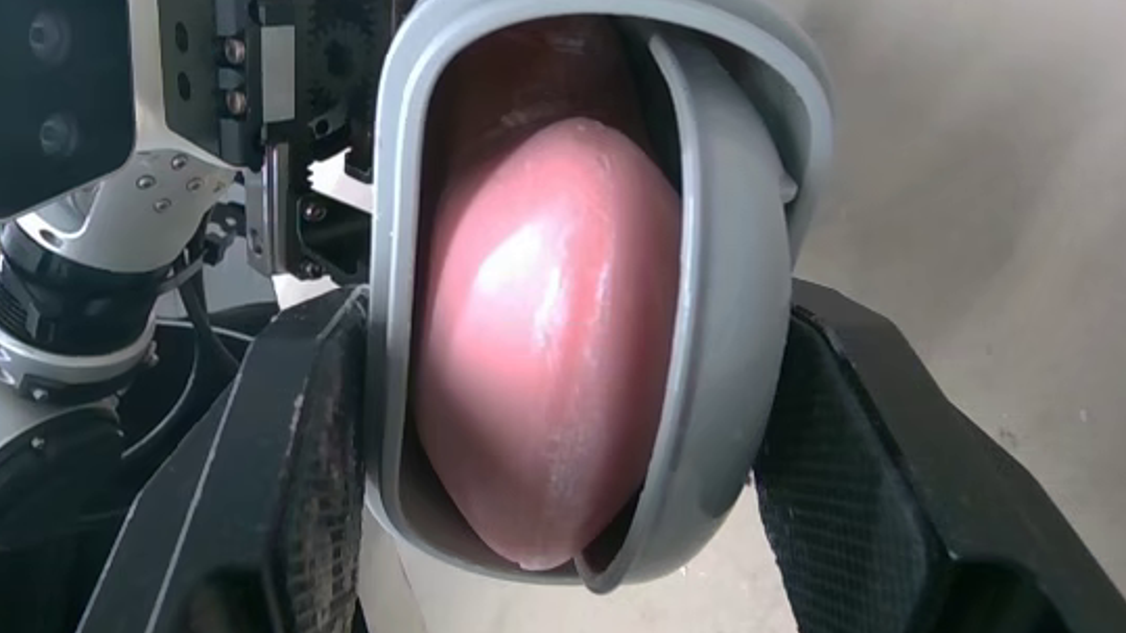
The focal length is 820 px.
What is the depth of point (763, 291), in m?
0.067
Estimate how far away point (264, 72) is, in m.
0.157
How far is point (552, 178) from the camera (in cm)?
6.9
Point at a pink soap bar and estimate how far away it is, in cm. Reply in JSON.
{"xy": [542, 362], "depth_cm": 6.6}
